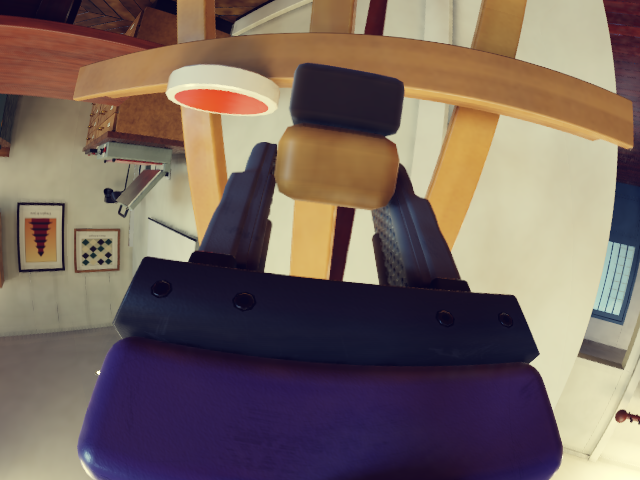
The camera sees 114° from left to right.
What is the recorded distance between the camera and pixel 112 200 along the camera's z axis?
242.4 centimetres

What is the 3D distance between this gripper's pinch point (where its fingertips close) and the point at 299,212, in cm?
16.1

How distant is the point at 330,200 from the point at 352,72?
46 mm

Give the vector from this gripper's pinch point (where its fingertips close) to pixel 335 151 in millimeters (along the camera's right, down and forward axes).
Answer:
(2, 1, -48)

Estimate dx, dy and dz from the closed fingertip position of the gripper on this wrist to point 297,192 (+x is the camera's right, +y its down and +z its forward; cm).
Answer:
(-1.1, 1.4, -4.3)

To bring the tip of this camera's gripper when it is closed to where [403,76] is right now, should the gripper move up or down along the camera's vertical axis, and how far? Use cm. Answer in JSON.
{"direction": "up", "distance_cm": 7.8}

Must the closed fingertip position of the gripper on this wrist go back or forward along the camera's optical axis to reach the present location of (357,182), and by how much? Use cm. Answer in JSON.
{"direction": "back", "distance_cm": 4.5}

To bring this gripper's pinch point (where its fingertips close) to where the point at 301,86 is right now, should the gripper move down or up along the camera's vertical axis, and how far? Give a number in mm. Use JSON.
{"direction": "up", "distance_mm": 22}

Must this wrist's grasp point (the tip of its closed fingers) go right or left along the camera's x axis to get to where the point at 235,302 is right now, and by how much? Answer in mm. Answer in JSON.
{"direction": "left", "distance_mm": 20}

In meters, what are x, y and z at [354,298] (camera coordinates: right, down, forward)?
(0.007, 0.012, 0.067)

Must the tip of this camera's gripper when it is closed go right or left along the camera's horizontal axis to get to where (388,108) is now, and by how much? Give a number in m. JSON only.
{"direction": "right", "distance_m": 0.020}

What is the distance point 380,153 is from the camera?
10.4 centimetres

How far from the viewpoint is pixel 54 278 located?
243.0cm

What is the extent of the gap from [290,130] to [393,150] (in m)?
0.036

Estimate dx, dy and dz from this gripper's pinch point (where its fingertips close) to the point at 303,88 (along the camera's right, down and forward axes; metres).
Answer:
(-0.009, -0.021, -0.051)

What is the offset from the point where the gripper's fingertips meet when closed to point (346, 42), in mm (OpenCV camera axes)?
(15, -107, 44)

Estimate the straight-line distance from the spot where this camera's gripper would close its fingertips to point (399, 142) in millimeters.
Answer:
924

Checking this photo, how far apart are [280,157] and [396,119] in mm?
42

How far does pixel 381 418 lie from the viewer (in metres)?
0.047

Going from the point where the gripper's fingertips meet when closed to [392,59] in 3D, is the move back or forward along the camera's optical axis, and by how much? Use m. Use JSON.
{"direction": "forward", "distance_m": 0.039}
